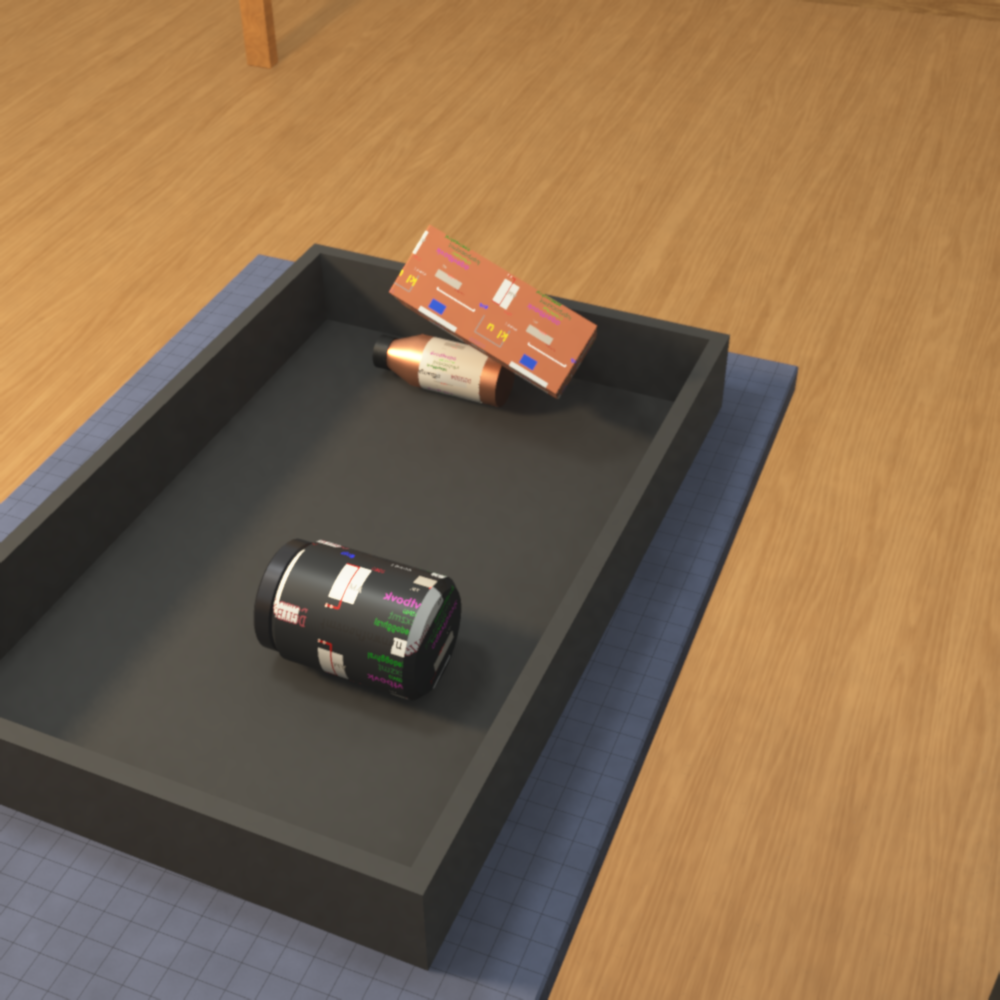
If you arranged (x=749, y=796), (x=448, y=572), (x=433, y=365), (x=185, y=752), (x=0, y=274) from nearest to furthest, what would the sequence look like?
(x=185, y=752) → (x=448, y=572) → (x=433, y=365) → (x=749, y=796) → (x=0, y=274)

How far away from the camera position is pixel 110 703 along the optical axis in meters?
0.972

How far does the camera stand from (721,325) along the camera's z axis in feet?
9.824

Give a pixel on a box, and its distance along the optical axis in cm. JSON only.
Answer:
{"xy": [494, 312], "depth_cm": 111.1}

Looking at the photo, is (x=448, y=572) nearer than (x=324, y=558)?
No

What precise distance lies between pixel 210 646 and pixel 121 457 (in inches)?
6.88

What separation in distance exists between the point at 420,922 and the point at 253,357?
59.8 cm

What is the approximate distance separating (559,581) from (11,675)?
0.401 metres

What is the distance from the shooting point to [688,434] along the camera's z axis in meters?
1.131

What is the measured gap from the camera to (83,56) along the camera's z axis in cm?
411.3

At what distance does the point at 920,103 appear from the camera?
383.1 cm

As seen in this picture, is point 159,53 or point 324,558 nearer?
point 324,558

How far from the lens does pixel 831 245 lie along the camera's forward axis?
127.91 inches

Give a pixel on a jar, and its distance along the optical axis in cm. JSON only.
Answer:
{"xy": [358, 616], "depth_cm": 92.8}

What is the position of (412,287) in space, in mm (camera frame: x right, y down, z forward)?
(-69, -168, 1114)

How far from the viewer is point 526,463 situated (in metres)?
1.173

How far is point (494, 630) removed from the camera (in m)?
1.024

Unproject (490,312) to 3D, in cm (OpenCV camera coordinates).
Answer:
(-0.7, -14.8, 111.1)

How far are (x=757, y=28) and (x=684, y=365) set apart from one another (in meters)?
3.357
